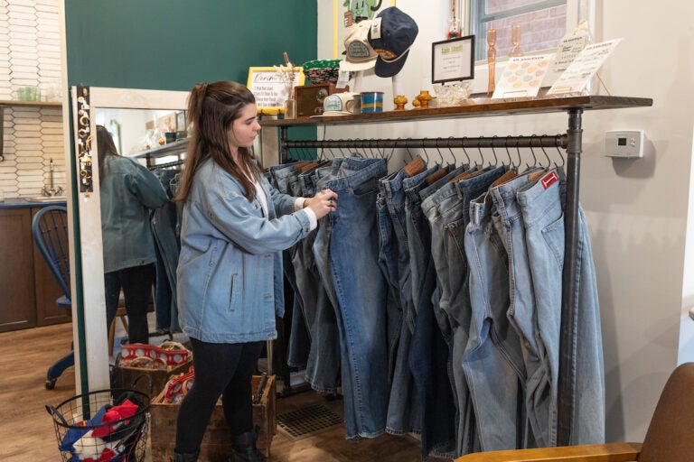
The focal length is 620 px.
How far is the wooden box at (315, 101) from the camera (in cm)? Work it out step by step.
Edge pixels: (293, 96), (348, 91)
Actual size ≈ 24.6 cm
Size in the image = sqrt((348 - 293)^2 + (96 - 91)^2) = 55 px
Depth = focal length * actual size / size in the image = 620 * 24.6 / 55 = 277.3 cm
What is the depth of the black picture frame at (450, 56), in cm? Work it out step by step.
Edge pixels: (453, 38), (453, 82)
Actual size ≈ 15.2 cm
Size in the image = 82 - 38 = 44 px
Depth = focal length * actual size / size in the image = 620 * 15.2 / 44 = 214.2 cm
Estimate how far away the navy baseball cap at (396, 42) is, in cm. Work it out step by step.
Edge pixels: (391, 6), (391, 77)
Actual size ≈ 26.1 cm
Size in the image = 77 - 6 = 71 px
Depth = focal length * actual size / size in the image = 620 * 26.1 / 71 = 227.9 cm
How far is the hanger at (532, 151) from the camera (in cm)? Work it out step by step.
Edge pixels: (532, 134), (532, 167)
Actual size ≈ 11.4 cm
Size in the image = 167 - 134 = 33 px
Depth = focal length * actual size / size in the image = 620 * 11.4 / 33 = 214.2 cm
